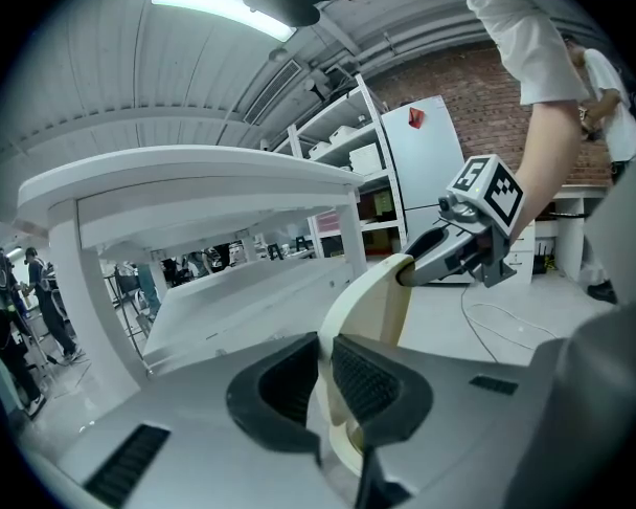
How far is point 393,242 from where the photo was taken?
1.791 metres

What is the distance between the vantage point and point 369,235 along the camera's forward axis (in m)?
1.999

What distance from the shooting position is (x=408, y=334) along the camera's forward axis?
0.799 metres

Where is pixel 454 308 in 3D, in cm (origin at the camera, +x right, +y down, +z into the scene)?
(92.9, 36.9, 84.0)

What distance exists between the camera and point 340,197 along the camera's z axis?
0.360 meters

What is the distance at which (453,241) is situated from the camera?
0.464 ft

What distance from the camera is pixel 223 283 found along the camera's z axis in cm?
46.3

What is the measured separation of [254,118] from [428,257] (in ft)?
10.058

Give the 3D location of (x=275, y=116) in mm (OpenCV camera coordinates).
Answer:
(-694, -2217, 2034)

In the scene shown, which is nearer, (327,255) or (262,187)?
(262,187)

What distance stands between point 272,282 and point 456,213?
14.17 inches

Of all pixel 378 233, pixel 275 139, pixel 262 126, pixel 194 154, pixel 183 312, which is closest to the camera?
pixel 194 154

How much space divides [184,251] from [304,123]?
2.786 metres

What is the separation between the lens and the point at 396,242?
1.758 meters

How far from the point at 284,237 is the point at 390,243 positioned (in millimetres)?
1354

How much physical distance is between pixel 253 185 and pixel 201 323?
9.06 inches

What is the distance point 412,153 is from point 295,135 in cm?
139.1

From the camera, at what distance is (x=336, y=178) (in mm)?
313

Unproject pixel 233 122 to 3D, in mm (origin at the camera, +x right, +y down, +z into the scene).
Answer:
(-1390, -2168, 1970)

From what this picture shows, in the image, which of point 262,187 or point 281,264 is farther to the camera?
point 281,264

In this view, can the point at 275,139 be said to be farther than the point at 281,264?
Yes

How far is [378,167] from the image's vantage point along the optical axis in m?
1.221

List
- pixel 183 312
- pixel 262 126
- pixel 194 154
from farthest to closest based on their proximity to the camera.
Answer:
pixel 262 126 > pixel 183 312 > pixel 194 154
